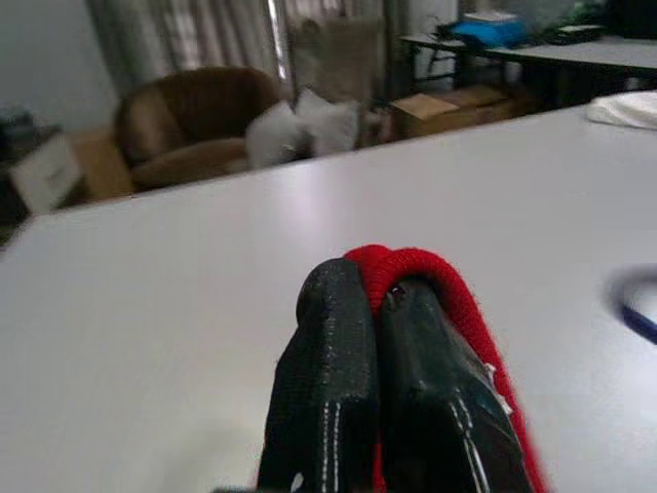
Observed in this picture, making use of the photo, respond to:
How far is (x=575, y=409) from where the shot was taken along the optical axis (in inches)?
9.80

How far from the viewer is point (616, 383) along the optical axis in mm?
261

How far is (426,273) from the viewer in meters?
0.083

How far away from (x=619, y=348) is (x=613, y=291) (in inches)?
2.72

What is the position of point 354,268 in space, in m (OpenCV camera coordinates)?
(0.005, 0.004, 0.085)

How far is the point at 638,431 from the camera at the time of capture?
234 mm

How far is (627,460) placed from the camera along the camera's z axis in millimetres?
221

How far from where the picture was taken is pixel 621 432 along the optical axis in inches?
9.22

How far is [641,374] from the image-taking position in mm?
266

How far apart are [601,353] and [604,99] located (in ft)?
2.072

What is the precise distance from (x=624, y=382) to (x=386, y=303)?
266 mm

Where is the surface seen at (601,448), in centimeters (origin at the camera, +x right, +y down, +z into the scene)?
(14.9, 10.9, 22.8)

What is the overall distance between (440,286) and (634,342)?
0.936 feet

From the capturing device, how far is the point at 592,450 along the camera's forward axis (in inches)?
8.96

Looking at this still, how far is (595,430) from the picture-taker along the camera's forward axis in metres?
0.236

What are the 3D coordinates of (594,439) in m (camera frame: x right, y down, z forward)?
(0.149, 0.106, 0.232)
